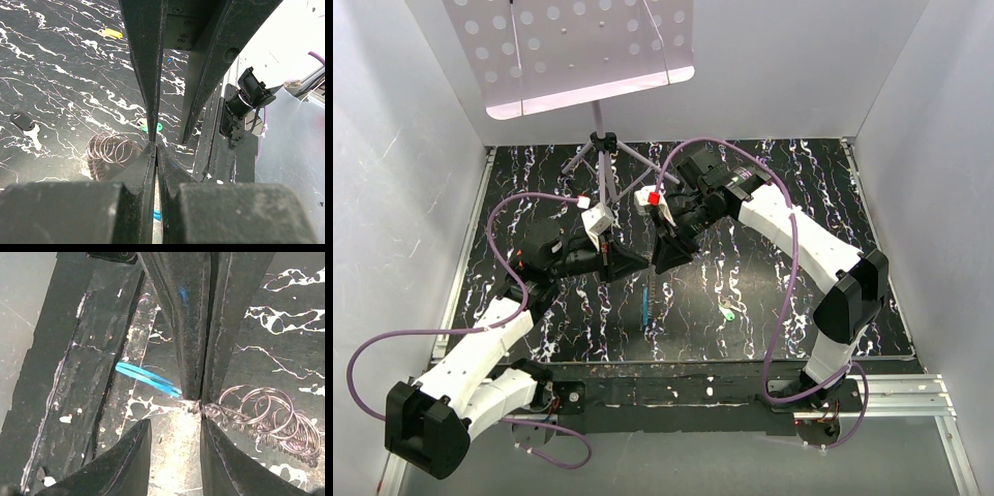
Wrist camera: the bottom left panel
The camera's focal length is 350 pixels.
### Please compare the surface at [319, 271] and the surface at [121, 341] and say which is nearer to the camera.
The surface at [319, 271].

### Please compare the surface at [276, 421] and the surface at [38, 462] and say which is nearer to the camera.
The surface at [276, 421].

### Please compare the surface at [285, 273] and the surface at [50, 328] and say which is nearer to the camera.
The surface at [285, 273].

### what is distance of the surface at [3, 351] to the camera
46.9 centimeters.

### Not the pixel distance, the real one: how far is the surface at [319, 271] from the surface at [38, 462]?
38.7 centimeters.

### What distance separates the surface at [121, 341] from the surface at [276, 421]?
20.1 centimeters.

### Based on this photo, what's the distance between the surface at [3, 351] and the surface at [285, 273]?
36.3 centimeters.

